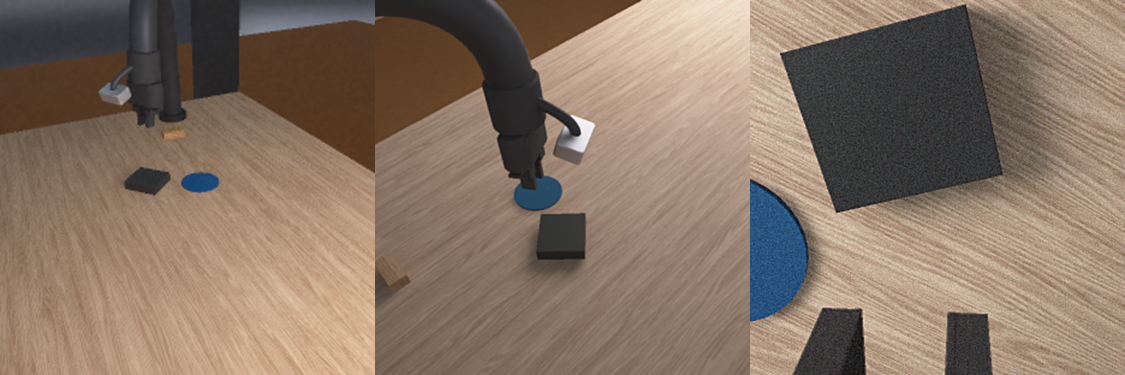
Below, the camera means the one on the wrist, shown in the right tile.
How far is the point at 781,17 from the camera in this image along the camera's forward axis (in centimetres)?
20.7

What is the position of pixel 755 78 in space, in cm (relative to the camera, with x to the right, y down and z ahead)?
(-8.7, -5.2, 21.7)

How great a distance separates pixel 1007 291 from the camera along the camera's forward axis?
10.05 inches

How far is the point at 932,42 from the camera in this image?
18.8cm

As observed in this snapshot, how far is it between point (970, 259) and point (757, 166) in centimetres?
12.2

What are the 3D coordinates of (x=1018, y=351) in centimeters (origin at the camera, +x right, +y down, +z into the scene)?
(4.8, 9.7, 26.9)

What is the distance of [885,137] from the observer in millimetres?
203

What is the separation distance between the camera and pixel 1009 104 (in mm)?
219

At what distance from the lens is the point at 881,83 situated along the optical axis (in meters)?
0.195

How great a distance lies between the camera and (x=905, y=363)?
0.274m

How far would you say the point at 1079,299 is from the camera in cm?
25.6

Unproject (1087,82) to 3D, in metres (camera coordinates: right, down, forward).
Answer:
(0.072, -0.050, 0.214)

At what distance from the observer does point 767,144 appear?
228 mm
